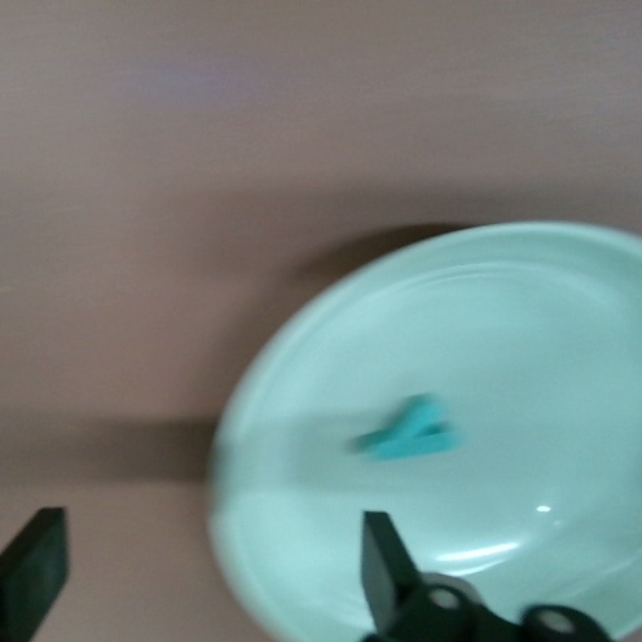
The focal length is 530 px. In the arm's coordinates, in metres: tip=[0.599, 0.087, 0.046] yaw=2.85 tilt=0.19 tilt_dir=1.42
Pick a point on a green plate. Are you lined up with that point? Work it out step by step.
Green plate: pixel (525, 344)
Spot straight below the gripper: (220, 475)
Error right in the image ≈ 0.115 m
Error up in the image ≈ 0.041 m
Image right, in the arm's axes = (cos(yaw), sin(yaw)) = (cos(2.85), sin(2.85)) = (-0.958, 0.287)
Image up, in the arm's axes = (-sin(yaw), cos(yaw)) = (-0.287, -0.958)
Move = error right * image right + error up * image up = 0.115 * (-0.958, 0.287) + 0.041 * (-0.287, -0.958) = (-0.122, -0.006) m
Goal = tip + move = (0.599, 0.087) + (-0.122, -0.006) = (0.477, 0.081) m
Distance to move = sqrt((-0.122)^2 + (-0.006)^2) = 0.122 m
Lined up (within 0.02 m)? 0.122 >= 0.02, so no
